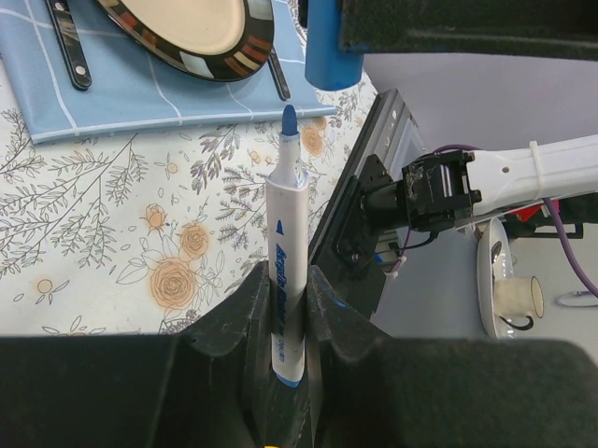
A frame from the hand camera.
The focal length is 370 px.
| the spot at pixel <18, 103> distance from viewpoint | 24 centimeters |
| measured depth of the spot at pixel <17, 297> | 22 centimeters |
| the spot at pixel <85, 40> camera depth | 27 centimeters |
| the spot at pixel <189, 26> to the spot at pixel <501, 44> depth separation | 26 centimeters |
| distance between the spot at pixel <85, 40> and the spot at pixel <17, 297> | 19 centimeters |
